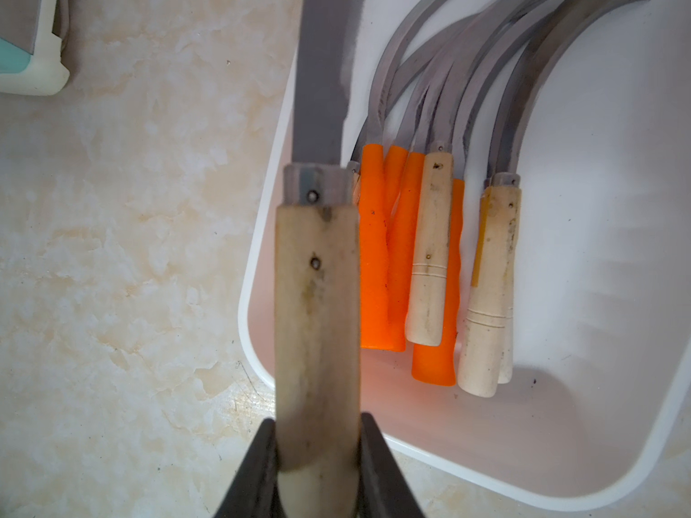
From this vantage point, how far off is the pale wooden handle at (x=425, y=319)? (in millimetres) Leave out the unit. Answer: 209
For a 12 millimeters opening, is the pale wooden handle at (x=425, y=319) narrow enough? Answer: No
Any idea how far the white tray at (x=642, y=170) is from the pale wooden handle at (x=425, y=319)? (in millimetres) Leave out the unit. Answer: 173
